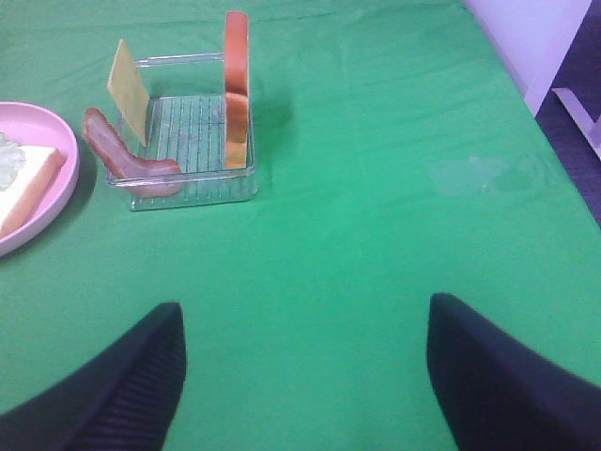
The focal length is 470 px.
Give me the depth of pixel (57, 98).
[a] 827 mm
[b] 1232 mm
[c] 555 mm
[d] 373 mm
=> [c]
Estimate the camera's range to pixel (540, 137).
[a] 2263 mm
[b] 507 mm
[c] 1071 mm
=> [b]
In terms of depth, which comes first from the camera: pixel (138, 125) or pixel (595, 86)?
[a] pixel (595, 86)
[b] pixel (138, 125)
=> [b]
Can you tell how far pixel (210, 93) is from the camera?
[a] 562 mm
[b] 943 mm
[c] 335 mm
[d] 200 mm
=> [a]
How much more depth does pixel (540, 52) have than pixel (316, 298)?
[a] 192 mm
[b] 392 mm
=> [a]
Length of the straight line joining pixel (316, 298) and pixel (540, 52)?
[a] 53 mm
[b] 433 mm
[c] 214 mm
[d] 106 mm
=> [b]
